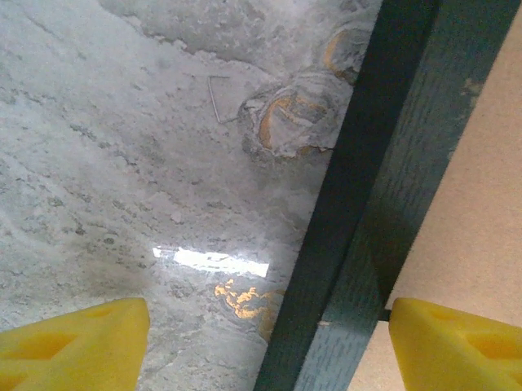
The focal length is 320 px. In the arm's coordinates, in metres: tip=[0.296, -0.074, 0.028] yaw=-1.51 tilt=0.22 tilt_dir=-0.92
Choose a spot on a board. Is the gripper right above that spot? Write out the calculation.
Board: pixel (481, 204)
Spot straight below the gripper: (260, 284)
Gap right in the image ≈ 0.080 m
Gap up in the image ≈ 0.023 m
Image right, in the arm's axes = (cos(yaw), sin(yaw)) = (cos(-1.51), sin(-1.51)) = (0.061, -0.998)
Image up, in the arm's axes = (-sin(yaw), cos(yaw)) = (0.998, 0.061)
Move = gap right * image right + gap up * image up = 0.080 * (0.061, -0.998) + 0.023 * (0.998, 0.061) = (0.028, -0.078) m
Goal = tip + move = (0.296, -0.074) + (0.028, -0.078) = (0.324, -0.152) m
Length of the move = sqrt(0.028^2 + (-0.078)^2) = 0.083 m
Lined up (within 0.02 m)? 0.083 >= 0.02, so no
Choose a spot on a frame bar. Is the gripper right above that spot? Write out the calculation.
Frame bar: pixel (384, 163)
Spot straight below the gripper: (260, 284)
Gap right in the image ≈ 0.025 m
Gap up in the image ≈ 0.047 m
Image right, in the arm's axes = (cos(yaw), sin(yaw)) = (cos(-1.51), sin(-1.51)) = (0.061, -0.998)
Image up, in the arm's axes = (-sin(yaw), cos(yaw)) = (0.998, 0.061)
Move = gap right * image right + gap up * image up = 0.025 * (0.061, -0.998) + 0.047 * (0.998, 0.061) = (0.048, -0.022) m
Goal = tip + move = (0.296, -0.074) + (0.048, -0.022) = (0.344, -0.096) m
Length of the move = sqrt(0.048^2 + (-0.022)^2) = 0.053 m
Lined up (within 0.02 m)? 0.053 >= 0.02, so no
